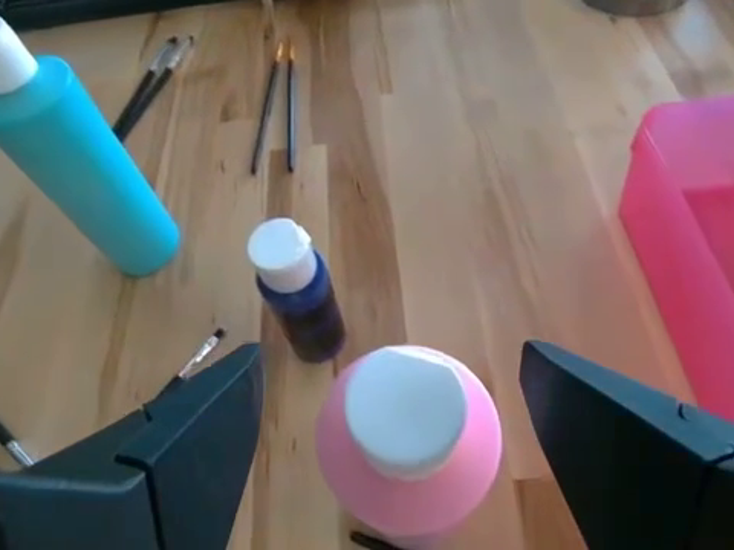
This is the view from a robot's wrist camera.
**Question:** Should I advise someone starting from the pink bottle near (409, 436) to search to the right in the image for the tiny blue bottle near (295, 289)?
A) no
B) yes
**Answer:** A) no

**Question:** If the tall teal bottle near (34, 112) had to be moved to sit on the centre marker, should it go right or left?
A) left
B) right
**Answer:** B) right

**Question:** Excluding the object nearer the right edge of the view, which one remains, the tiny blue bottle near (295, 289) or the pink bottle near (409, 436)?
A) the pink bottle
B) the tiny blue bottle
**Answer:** B) the tiny blue bottle

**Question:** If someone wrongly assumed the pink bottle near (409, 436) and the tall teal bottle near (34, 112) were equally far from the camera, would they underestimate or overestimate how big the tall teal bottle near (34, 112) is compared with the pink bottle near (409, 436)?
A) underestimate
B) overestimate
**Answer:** A) underestimate

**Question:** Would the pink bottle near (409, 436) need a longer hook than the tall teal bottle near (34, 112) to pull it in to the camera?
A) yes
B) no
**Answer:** B) no

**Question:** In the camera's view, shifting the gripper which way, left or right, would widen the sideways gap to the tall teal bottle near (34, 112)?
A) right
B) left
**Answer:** A) right

